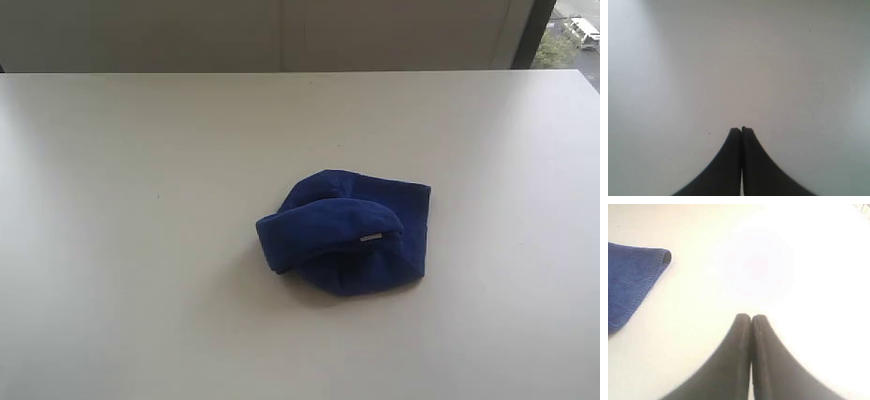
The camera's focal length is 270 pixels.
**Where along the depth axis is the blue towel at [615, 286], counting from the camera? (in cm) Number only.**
35

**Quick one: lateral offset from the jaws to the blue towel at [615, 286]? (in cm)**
left 17

